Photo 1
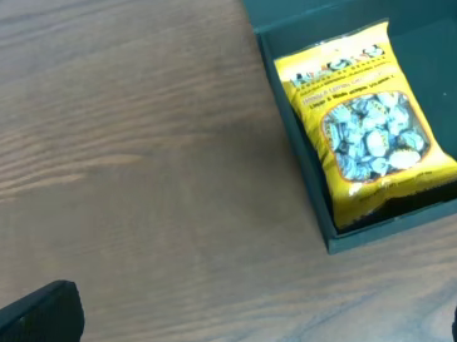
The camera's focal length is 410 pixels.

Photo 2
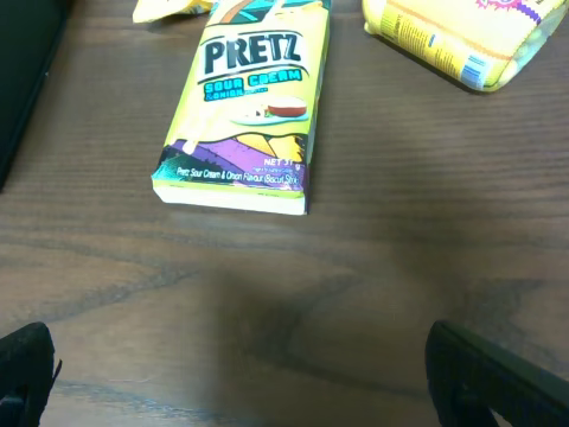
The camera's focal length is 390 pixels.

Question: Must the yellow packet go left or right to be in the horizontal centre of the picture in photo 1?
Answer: left

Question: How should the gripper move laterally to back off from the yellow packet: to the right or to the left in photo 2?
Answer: left

